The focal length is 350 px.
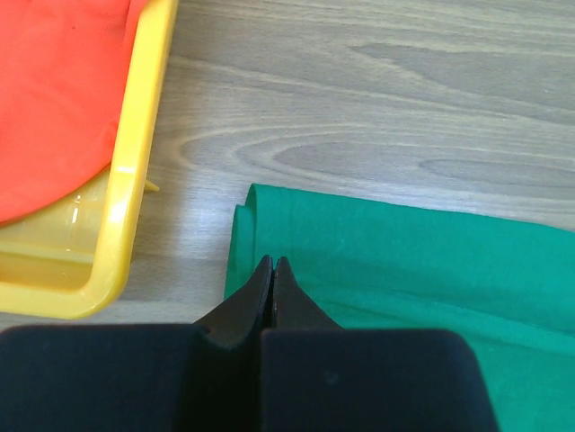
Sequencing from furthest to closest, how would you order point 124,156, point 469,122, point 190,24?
1. point 469,122
2. point 190,24
3. point 124,156

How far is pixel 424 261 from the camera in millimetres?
225

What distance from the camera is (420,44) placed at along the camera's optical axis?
23.5 cm

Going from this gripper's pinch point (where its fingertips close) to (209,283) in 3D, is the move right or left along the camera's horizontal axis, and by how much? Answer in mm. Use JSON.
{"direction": "left", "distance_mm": 41}

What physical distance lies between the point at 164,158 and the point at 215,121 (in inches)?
1.47

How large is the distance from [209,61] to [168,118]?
44 millimetres

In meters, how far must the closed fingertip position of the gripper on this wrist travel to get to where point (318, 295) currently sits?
0.08

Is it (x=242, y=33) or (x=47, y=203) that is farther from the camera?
(x=242, y=33)

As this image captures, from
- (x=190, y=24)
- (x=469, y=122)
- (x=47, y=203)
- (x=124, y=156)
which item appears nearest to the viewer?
(x=124, y=156)

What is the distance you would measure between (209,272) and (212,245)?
16mm

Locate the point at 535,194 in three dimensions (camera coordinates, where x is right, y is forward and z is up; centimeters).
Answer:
(17.0, 24.1, 1.8)

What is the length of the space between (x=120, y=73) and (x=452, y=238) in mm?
225

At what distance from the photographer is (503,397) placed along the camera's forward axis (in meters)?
0.23

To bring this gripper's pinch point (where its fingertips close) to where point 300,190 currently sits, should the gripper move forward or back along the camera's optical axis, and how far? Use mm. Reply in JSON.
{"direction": "forward", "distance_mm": 67}

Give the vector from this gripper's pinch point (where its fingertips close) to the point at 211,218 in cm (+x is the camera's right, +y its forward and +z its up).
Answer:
(-4.0, 6.1, 2.0)

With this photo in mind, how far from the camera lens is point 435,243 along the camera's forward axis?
22.7 cm

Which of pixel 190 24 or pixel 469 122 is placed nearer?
pixel 190 24

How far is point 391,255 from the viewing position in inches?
8.74

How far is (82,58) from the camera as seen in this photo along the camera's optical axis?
0.19 m

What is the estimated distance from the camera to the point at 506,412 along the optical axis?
8.93 inches

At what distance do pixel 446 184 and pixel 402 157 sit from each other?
35 millimetres

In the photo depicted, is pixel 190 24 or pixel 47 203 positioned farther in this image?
pixel 190 24

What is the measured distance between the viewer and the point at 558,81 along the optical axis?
0.25m

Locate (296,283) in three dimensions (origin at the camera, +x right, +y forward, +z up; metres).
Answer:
(0.002, 0.111, -0.020)

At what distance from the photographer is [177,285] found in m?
0.21

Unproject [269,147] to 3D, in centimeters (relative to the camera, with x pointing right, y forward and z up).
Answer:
(-1.2, 21.7, 4.5)

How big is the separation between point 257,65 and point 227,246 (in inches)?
4.48
